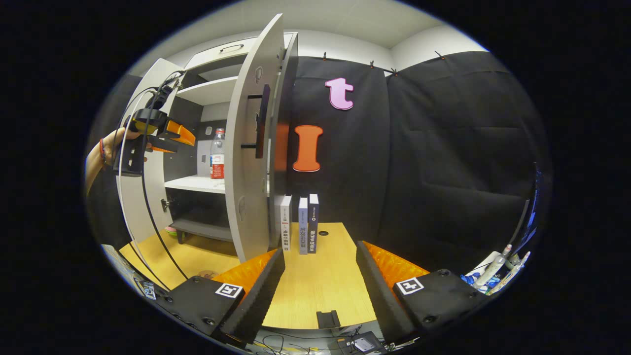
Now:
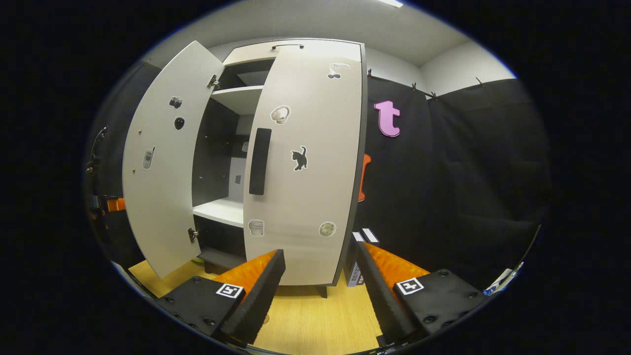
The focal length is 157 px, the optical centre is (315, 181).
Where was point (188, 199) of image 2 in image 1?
[160, 176]
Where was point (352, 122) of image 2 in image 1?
hidden
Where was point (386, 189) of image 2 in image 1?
[340, 159]
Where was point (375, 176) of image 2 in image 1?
[328, 146]
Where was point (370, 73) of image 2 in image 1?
[325, 55]
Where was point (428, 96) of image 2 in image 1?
[387, 72]
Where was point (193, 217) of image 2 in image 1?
[165, 189]
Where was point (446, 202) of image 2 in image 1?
[408, 172]
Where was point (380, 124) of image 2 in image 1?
[331, 98]
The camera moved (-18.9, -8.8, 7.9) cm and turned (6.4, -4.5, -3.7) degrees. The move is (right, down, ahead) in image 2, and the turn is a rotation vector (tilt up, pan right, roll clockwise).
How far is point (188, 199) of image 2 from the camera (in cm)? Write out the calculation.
Same point in image 1: (160, 176)
Lens distortion: too large to triangulate
Depth ≈ 38.2 cm
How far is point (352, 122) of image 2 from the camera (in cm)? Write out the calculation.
Same point in image 1: hidden, so can't triangulate
Depth ≈ 37.0 cm
